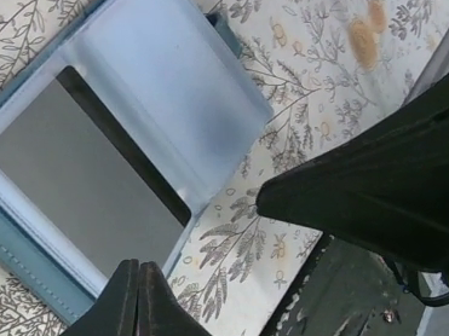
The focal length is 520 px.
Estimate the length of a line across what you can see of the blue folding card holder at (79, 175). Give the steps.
Actual size ≈ 9.7 cm
Edge pixels: (30, 63), (193, 226)
Size in the image = √((193 - 30)² + (226 - 63)²) = 231 px
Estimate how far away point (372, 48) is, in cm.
39.3
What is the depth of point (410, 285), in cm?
37.4
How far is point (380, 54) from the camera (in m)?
0.401
